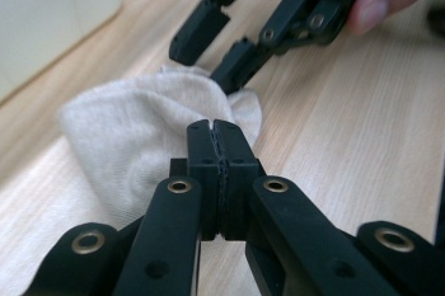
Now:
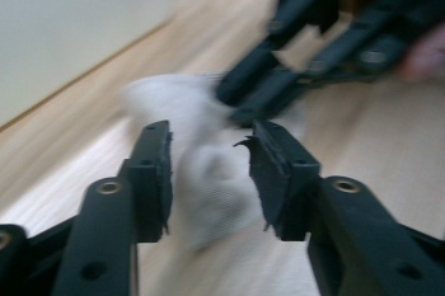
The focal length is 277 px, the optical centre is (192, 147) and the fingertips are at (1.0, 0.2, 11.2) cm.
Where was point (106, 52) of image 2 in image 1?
[51, 54]
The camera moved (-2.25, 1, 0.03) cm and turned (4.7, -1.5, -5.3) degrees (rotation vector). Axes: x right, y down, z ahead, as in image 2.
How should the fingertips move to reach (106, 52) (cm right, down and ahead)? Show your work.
In image 1: (51, 54)
Lens distortion: small
With the camera's turn undone = (51, 54) rotated by (-4.7, 1.5, 5.3) degrees = (71, 68)
Parallax in x = 71 − 106 = -35 px
Pixels from centre = 71 − 192 = -121 px
Depth = (focal length × move right − pixels from centre × move ahead) / parallax = (277 × (-2.25) − (-121) × 0.03) / (-35) = (-623.25 − (-3.63)) / (-35) = -619.62 / (-35) = 17.7 cm
Right of the camera = (x − centre x) × depth / focal length = (106 − 192) × 17.7 / 277 = -5.5 cm
Down from the camera = (y − centre y) × depth / focal length = (52 − 147) × 17.7 / 277 = -6.1 cm
From the fingertips = (right, down, depth) − fingertips = (-5.5, -6.1, 17.7) − (1.0, 0.2, 11.2) = (-6.5, -6.3, 6.5) cm
Between the fingers? no
